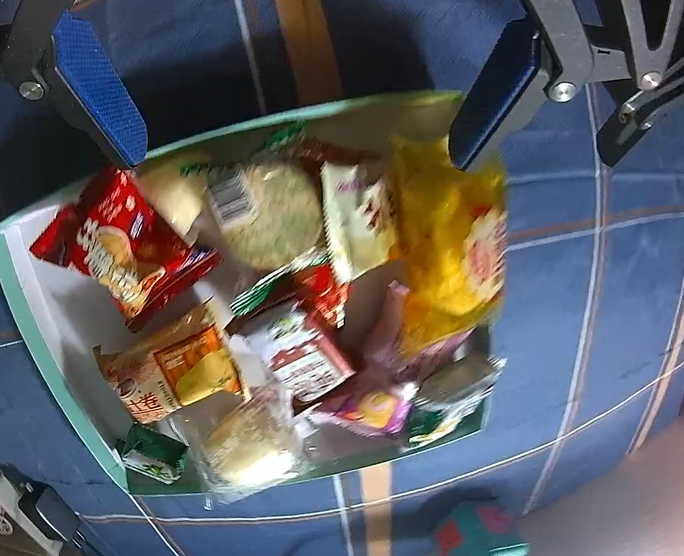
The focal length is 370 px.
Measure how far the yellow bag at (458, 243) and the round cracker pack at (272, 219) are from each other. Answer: 0.085 meters
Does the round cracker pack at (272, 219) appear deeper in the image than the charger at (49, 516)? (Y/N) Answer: N
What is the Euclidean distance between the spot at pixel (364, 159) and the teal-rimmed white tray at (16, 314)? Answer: 0.241 meters
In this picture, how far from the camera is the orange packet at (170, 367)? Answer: 0.183 meters
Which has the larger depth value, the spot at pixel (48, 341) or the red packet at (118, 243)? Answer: the spot at pixel (48, 341)
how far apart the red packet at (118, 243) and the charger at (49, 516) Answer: 0.351 meters
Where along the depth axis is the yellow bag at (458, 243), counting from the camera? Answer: 0.153 meters
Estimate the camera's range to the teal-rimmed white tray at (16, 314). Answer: 0.165 meters
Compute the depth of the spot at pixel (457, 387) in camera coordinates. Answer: 0.206 meters
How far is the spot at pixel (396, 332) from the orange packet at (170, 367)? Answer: 0.128 meters
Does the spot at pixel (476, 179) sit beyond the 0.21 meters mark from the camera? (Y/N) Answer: N
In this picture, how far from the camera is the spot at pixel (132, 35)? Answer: 0.150 meters
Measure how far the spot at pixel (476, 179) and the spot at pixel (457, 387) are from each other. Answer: 0.122 meters
